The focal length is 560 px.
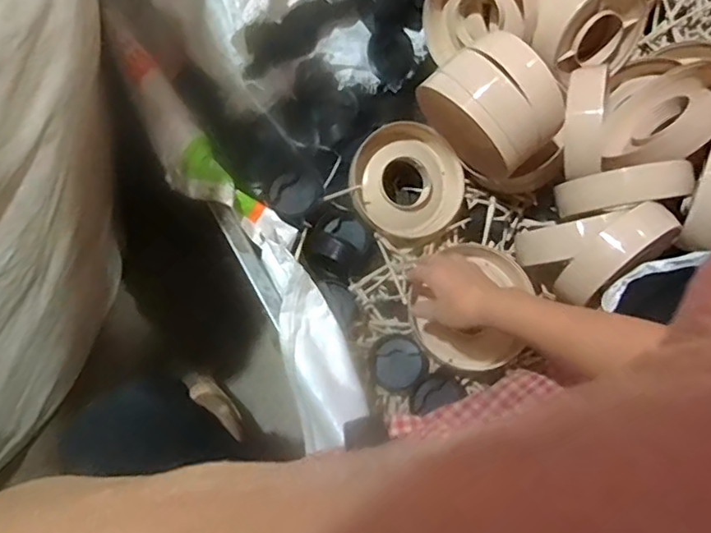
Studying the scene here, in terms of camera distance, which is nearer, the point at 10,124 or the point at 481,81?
the point at 10,124

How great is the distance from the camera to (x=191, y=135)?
0.738m

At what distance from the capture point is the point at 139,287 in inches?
34.89

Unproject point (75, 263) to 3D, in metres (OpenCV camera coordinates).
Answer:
(-0.377, -0.005, 0.741)

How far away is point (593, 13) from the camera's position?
705 mm

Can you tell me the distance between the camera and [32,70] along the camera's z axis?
51.6 centimetres

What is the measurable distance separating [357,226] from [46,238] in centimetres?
38.9

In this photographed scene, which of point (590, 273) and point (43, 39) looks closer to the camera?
point (43, 39)

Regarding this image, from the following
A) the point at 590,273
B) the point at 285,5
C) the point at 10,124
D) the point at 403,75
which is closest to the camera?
the point at 10,124

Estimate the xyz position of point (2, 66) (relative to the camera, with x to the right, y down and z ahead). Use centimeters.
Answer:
(-29.9, -17.0, 46.3)

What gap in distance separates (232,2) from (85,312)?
0.477 meters

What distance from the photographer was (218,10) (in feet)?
2.340

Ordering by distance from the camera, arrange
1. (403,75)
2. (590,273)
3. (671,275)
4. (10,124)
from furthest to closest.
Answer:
1. (403,75)
2. (590,273)
3. (671,275)
4. (10,124)

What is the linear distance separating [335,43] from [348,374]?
51.4cm

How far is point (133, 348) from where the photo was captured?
2.838 ft

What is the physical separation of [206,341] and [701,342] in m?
0.665

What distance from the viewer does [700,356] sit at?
1.960ft

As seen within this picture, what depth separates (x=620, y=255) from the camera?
0.652 meters

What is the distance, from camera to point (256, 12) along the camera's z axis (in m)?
0.681

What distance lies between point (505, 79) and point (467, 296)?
0.828 feet

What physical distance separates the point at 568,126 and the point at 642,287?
0.207 metres

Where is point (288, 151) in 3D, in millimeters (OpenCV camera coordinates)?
(-94, -161, 777)

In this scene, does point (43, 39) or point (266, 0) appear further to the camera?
point (266, 0)
